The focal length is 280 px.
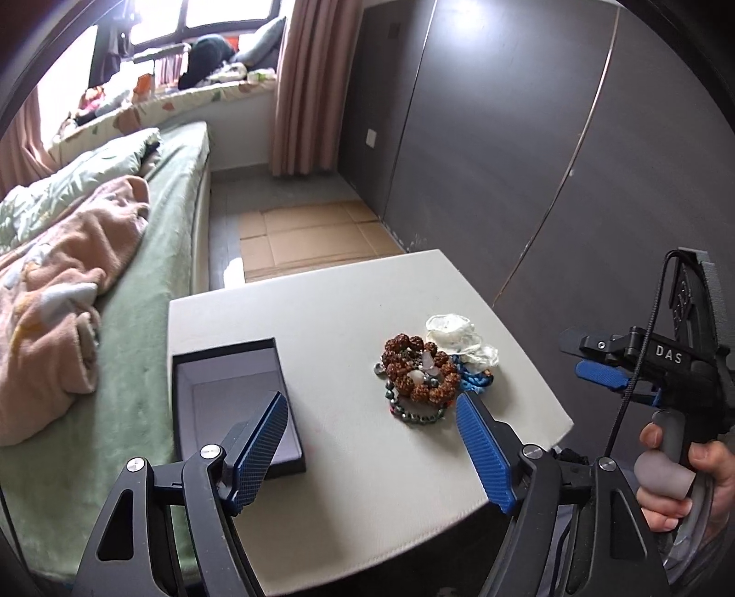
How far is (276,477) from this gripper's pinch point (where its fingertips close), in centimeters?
15.7

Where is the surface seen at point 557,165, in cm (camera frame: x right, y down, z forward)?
(44.7, -36.6, 48.8)

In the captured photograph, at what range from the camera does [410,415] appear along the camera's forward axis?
27.5cm

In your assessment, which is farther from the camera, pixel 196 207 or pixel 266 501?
pixel 196 207

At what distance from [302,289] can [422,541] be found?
32.5 centimetres

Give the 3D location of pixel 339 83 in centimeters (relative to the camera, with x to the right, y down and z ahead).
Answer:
(-16.7, -129.6, 114.5)

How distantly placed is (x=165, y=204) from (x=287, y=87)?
3.574ft

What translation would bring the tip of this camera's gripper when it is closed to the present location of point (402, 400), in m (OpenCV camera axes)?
(0.035, 0.049, 0.156)

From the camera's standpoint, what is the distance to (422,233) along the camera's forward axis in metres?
1.068

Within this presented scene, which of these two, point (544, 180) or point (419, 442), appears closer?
point (419, 442)

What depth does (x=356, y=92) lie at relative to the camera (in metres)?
1.197

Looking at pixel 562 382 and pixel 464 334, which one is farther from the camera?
pixel 562 382

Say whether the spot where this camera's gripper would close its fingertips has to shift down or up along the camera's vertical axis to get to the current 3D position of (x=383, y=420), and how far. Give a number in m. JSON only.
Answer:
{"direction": "down", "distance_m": 0.067}

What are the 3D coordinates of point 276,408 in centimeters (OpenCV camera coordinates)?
(-3.5, 3.3, 9.9)

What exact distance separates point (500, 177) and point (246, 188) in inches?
53.34

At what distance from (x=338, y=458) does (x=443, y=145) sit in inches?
38.31

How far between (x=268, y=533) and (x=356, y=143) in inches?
65.26

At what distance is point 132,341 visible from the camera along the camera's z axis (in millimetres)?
263

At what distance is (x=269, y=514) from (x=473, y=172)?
0.924 metres

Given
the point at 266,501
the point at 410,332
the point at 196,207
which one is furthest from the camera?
the point at 196,207

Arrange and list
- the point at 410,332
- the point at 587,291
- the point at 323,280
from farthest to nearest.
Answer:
the point at 587,291
the point at 323,280
the point at 410,332

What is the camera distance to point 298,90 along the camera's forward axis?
1074 mm

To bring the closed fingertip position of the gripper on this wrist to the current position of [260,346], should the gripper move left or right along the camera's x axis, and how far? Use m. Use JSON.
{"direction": "left", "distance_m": 0.099}

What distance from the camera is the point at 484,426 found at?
3.31 inches

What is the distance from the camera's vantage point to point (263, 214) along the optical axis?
1251 millimetres

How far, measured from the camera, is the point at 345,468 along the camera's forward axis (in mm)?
233

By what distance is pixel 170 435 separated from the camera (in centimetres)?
21.4
